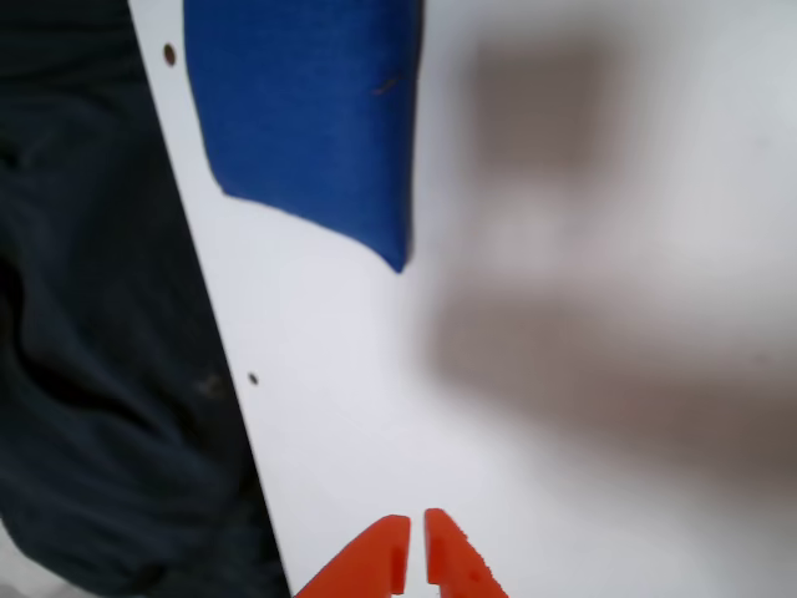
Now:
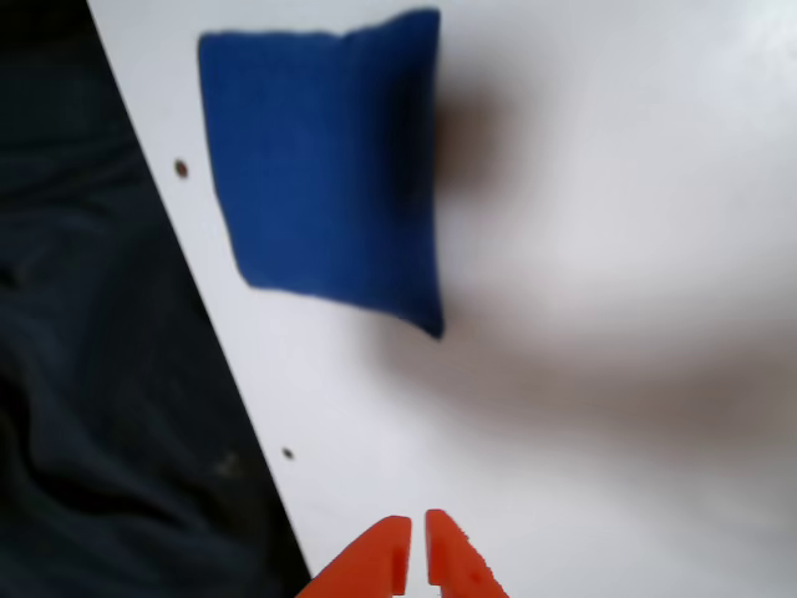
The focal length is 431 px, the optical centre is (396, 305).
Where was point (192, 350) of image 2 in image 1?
[184, 264]
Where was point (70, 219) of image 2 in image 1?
[72, 106]
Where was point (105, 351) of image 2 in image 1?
[97, 249]
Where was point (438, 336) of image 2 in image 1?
[400, 271]
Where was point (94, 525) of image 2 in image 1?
[74, 418]
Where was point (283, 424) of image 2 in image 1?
[249, 343]
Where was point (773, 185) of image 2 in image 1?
out of view
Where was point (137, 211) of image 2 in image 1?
[136, 105]
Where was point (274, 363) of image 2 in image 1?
[245, 278]
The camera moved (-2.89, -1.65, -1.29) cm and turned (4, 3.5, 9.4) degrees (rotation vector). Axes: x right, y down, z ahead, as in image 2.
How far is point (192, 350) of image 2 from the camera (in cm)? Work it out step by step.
Match in image 1: (184, 264)
Lens distortion: small
With the camera's turn undone = (184, 264) rotated by (-4, -3.5, -9.4) degrees = (149, 332)
Parallax in x = 149 - 192 = -43 px
Pixels from centre = 149 - 396 = -247 px
Depth = (focal length · move right - pixels from centre · move ahead) / parallax = (431 · (-2.89) - (-247) · (-1.29)) / (-43) = (-1245.59 - 318.63) / (-43) = -1564.22 / (-43) = 36.4 cm
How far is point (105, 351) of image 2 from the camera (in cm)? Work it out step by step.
Match in image 1: (97, 249)
Lens distortion: small
With the camera's turn undone = (97, 249) rotated by (-4, -3.5, -9.4) degrees = (54, 331)
Parallax in x = 54 - 105 = -51 px
Pixels from centre = 54 - 396 = -342 px
Depth = (focal length · move right - pixels from centre · move ahead) / parallax = (431 · (-2.89) - (-342) · (-1.29)) / (-51) = (-1245.59 - 441.18) / (-51) = -1686.77 / (-51) = 33.1 cm
